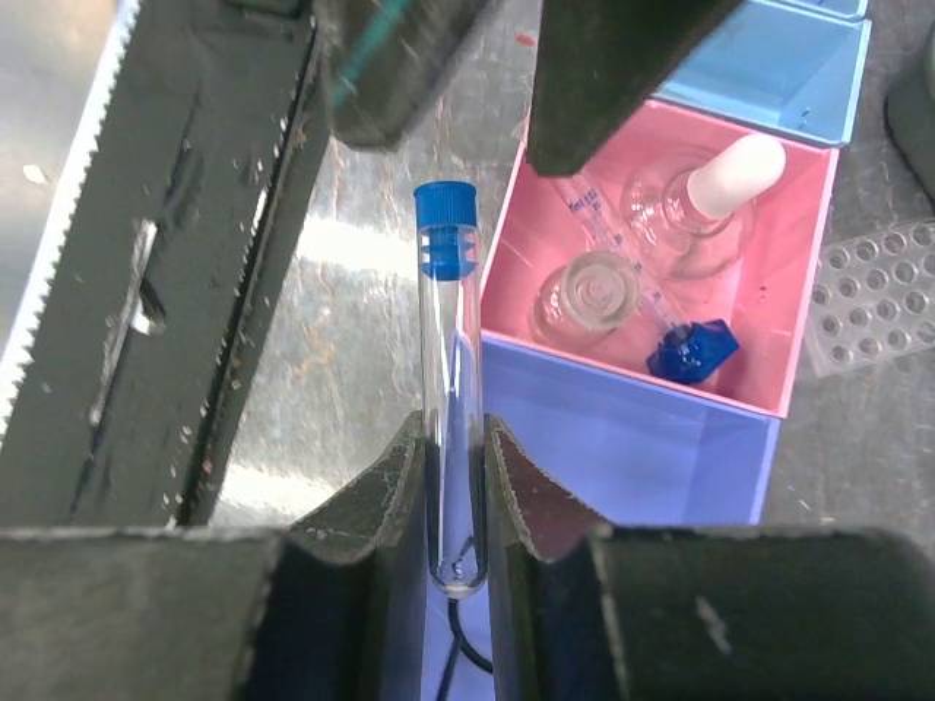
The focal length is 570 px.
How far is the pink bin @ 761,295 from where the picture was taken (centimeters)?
33.3 cm
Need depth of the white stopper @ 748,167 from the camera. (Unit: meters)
0.261 m
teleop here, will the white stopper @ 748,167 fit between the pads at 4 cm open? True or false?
True
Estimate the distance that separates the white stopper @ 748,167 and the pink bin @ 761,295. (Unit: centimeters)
9.9 cm
